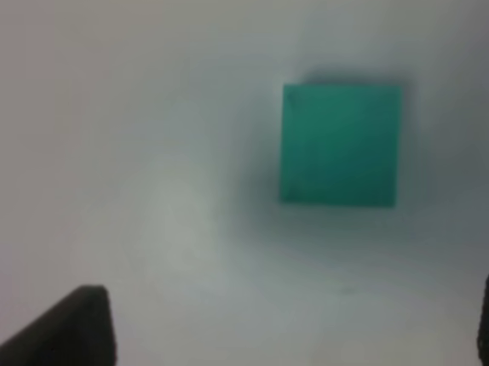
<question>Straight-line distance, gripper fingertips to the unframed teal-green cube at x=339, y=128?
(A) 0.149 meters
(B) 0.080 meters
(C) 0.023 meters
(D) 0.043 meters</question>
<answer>B</answer>
